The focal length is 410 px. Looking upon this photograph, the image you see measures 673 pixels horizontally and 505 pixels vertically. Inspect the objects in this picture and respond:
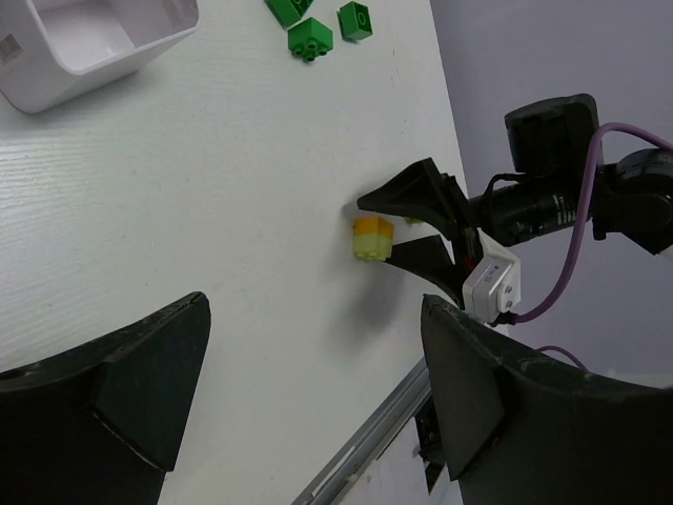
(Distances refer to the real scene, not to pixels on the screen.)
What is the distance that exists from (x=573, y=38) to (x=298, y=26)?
18.82 inches

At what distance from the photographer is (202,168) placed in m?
0.32

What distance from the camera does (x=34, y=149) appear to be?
23.3 cm

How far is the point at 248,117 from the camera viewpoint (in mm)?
357

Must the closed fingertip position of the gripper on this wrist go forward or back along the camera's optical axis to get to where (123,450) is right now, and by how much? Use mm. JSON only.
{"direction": "back", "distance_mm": 62}

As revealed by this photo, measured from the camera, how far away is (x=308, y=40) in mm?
388

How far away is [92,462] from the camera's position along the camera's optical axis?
7.6 cm

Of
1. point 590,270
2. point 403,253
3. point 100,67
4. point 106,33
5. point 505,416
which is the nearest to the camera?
point 505,416

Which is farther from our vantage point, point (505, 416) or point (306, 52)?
point (306, 52)

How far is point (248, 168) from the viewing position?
1.158ft

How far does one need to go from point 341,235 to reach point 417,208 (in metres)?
0.10

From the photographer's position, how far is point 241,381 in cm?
33.3

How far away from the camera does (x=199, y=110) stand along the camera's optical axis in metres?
0.32

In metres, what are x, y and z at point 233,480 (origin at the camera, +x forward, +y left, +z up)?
(0.322, 0.074, -0.176)

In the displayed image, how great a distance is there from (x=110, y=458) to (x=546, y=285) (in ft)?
2.67

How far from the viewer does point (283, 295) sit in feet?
1.23

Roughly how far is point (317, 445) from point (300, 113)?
1.065ft

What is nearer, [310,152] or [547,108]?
[547,108]

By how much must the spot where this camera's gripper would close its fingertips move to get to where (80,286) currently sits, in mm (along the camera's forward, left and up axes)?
(98, 145, -2)

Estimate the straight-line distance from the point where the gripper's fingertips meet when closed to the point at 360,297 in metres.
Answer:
0.32

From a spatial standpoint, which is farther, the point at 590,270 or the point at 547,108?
the point at 590,270

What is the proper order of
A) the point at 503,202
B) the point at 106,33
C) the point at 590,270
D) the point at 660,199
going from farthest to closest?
1. the point at 590,270
2. the point at 503,202
3. the point at 660,199
4. the point at 106,33

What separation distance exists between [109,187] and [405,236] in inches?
14.73

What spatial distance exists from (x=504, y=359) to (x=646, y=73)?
2.338 feet

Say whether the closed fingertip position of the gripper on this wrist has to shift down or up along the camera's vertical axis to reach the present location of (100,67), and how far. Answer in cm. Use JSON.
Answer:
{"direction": "up", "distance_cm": 10.9}

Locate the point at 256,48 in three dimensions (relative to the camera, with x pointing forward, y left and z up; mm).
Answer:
(368, 65, 186)

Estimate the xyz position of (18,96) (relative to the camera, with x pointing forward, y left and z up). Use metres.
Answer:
(0.217, 0.165, 0.085)
